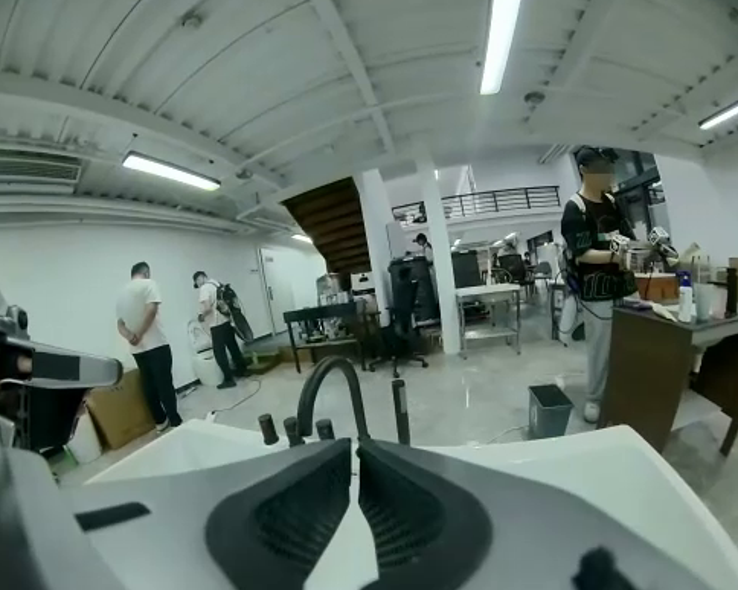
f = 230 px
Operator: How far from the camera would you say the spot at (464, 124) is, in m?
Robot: 2.614
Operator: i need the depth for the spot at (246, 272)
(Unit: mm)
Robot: 4571
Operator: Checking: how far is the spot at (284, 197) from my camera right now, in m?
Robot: 3.497
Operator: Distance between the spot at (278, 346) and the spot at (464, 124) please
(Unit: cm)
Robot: 447.3
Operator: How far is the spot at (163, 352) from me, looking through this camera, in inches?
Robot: 63.8
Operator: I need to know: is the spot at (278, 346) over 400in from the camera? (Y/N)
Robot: N
